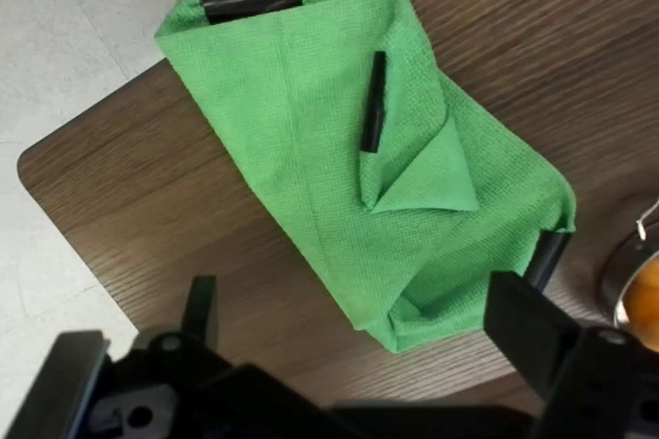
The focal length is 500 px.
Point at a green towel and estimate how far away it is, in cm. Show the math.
Location: (422, 215)
Opposite edges: (268, 209), (447, 77)
Size in pixels = sqrt((447 - 268)**2 + (209 - 77)**2) = 222 px
Physical size ~ 11.9 cm
Depth = focal length * physical size / size in pixels = 500 * 11.9 / 222 = 26.8 cm
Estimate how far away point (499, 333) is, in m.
0.148
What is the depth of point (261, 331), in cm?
34.0
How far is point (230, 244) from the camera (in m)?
0.311
